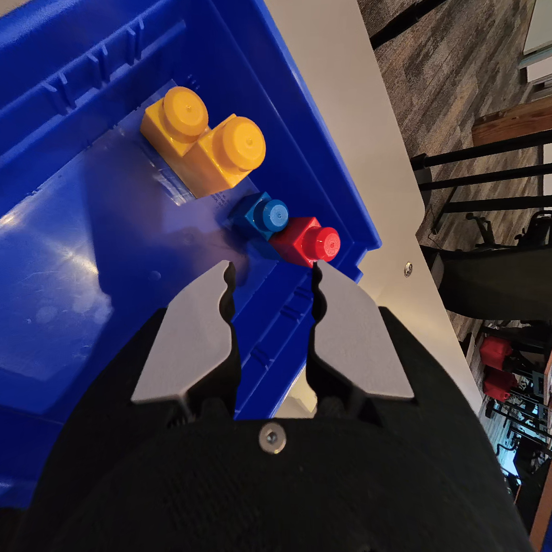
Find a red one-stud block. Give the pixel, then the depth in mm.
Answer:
(307, 242), 183 mm

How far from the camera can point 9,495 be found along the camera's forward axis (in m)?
0.13

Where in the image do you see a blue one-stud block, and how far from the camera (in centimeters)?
[262, 218], 18.9 centimeters

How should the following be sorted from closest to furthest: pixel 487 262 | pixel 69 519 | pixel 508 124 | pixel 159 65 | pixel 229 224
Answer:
1. pixel 69 519
2. pixel 159 65
3. pixel 229 224
4. pixel 487 262
5. pixel 508 124

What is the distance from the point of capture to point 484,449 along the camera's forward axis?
0.170 ft

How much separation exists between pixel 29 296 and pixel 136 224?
0.278 ft

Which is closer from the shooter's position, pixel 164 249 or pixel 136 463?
pixel 136 463

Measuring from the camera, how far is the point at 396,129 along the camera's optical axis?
362 millimetres

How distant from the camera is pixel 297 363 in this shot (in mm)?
182

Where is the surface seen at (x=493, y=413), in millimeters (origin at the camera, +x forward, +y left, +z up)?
(4218, -3966, -2511)

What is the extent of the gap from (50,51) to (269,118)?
11.4 centimetres

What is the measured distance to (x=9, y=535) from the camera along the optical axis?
0.16 meters

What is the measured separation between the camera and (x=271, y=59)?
0.432 ft

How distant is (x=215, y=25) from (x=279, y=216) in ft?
0.39

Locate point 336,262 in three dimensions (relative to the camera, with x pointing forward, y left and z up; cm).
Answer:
(22.1, -5.8, 1.3)

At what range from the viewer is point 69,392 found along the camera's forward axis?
0.595ft

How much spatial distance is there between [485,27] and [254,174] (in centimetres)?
318.3

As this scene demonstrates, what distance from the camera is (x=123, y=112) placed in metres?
0.16

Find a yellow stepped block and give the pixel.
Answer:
(206,143)

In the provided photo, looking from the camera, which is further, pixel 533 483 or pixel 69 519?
pixel 533 483
